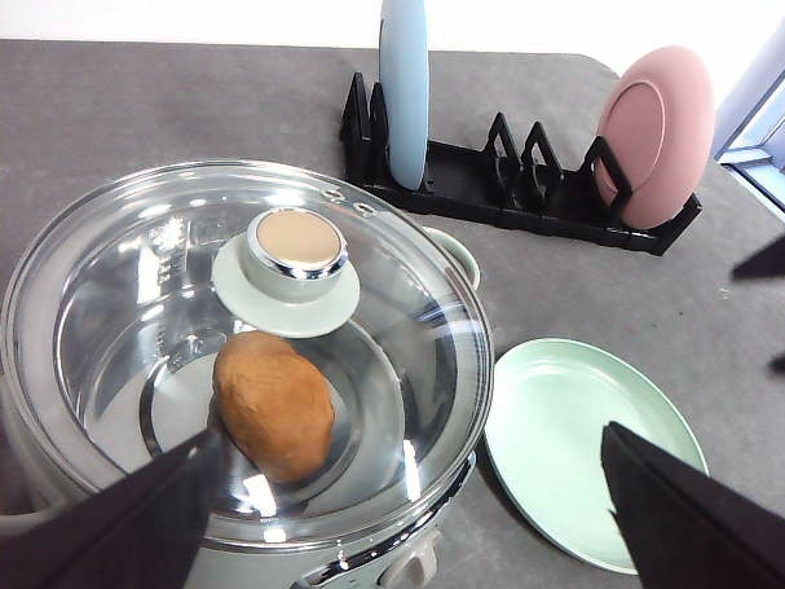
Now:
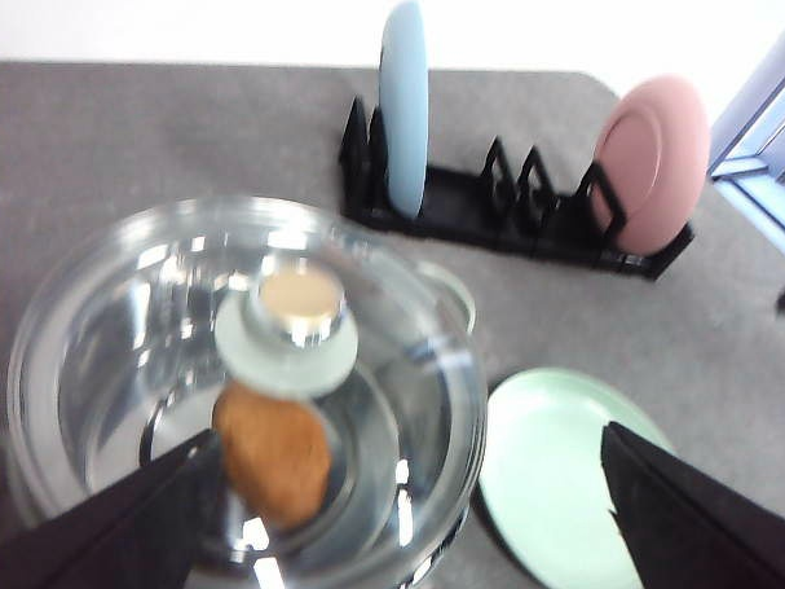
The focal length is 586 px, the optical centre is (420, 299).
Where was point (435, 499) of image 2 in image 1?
[441, 447]
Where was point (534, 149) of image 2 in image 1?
[537, 124]
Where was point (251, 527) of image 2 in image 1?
[254, 482]
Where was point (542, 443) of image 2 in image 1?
[550, 411]
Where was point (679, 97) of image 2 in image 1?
[683, 62]
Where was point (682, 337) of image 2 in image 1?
[690, 309]
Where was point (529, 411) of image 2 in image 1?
[536, 379]
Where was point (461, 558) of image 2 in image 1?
[469, 519]
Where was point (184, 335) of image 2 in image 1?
[185, 301]
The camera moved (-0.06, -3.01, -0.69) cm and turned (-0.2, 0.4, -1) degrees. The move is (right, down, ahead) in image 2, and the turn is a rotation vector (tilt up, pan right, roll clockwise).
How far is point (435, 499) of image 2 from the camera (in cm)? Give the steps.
Match in image 1: (441, 447)
Lens distortion: small
Without the rotation = (441, 447) rotated by (0.2, -0.4, 1) degrees = (434, 445)
Disparity in y = 445 - 499 = -54 px
Pixels from centre = 445 - 299 = 146 px
Depth = (focal length * move down - pixels from centre * move ahead) / disparity = (586 * (-3.01) - 146 * (-0.69)) / (-54) = (-1763.86 - (-100.74)) / (-54) = -1663.12 / (-54) = 30.8 cm
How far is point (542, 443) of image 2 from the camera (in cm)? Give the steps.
Match in image 1: (550, 411)
Lens distortion: small
Without the rotation = (550, 411) rotated by (0.2, -0.4, 1) degrees = (544, 411)
Disparity in y = 411 - 443 = -32 px
Pixels from centre = 411 - 299 = 112 px
Depth = (focal length * move down - pixels from centre * move ahead) / disparity = (586 * (-3.01) - 112 * (-0.69)) / (-32) = (-1763.86 - (-77.28)) / (-32) = -1686.58 / (-32) = 52.7 cm
